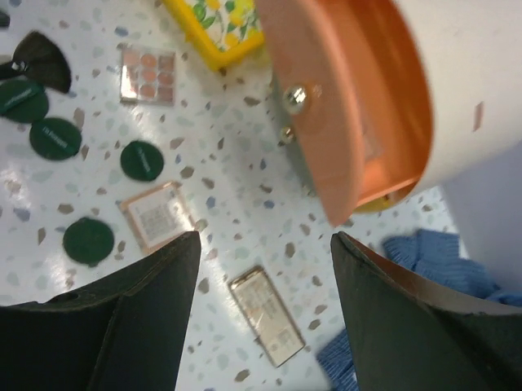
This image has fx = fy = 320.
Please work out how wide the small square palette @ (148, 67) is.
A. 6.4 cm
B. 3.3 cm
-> A
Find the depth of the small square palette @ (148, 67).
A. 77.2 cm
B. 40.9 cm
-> B
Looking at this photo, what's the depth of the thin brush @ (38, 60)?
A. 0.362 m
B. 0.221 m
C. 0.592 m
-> A
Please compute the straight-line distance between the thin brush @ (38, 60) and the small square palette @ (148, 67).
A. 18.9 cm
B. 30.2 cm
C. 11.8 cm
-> C
